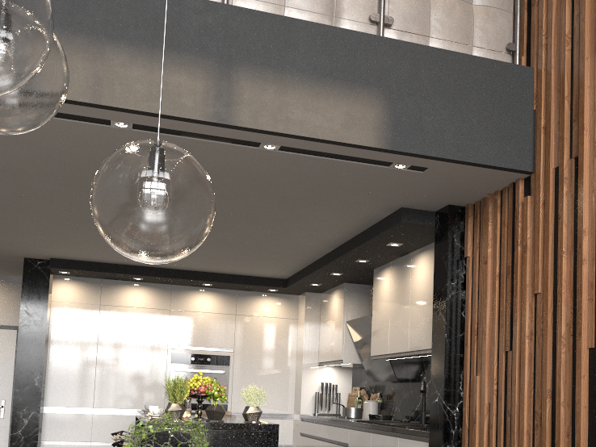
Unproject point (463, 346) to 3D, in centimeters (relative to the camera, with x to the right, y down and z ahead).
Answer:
(107, 79, 447)

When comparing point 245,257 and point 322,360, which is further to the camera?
point 322,360

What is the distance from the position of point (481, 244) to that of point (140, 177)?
3.41m

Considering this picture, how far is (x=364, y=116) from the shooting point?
3.75 meters

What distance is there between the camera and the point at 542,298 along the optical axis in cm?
369

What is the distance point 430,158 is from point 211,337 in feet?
15.7

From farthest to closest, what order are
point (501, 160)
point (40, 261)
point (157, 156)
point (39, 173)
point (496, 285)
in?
point (40, 261)
point (39, 173)
point (496, 285)
point (501, 160)
point (157, 156)

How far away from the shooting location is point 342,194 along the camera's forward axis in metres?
4.57

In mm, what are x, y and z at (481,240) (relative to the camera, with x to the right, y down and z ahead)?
(1152, 106, 4413)

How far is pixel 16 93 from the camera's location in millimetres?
1334

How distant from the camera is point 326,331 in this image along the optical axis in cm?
774

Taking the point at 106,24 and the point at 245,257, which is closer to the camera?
the point at 106,24

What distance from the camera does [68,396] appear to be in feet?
24.5

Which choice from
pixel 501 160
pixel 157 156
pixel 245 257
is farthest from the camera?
pixel 245 257

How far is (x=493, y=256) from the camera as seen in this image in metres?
4.24

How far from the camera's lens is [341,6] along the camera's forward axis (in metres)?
3.95

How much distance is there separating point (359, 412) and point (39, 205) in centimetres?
342

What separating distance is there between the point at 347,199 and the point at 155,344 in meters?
3.96

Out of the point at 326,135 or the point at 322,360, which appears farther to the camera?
the point at 322,360

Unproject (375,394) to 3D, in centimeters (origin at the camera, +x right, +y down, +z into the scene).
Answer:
(79, 172, 700)

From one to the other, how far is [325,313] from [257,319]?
33.8 inches

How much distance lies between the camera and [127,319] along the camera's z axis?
7813 millimetres

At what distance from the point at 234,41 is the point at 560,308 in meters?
2.08
